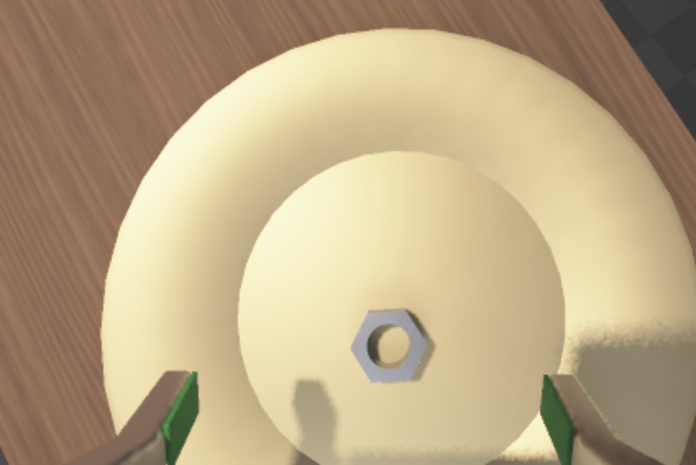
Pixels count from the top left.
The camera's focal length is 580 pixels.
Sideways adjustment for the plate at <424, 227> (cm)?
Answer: Right 2.1 cm.
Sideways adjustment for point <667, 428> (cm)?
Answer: Right 11.1 cm.
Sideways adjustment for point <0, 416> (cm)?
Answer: Left 15.0 cm.
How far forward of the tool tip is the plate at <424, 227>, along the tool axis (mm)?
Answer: 91 mm.
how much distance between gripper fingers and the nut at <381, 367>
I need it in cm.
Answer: 6.8 cm.
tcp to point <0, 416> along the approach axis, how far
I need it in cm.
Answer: 7.0 cm.
